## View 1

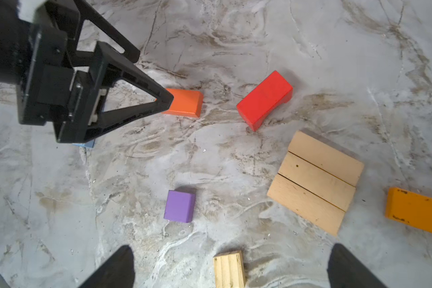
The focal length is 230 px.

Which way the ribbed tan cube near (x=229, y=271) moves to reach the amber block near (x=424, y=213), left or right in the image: right.
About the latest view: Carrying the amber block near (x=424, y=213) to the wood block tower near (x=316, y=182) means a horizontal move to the left in the frame.
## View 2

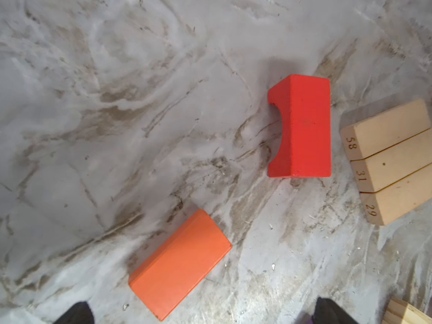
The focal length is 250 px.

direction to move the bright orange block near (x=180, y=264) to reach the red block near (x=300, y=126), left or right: right
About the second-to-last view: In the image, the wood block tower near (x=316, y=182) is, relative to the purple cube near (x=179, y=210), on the right.
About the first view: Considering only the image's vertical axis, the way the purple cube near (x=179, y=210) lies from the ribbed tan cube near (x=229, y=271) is up.
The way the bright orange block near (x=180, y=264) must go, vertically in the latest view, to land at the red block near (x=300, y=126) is up.
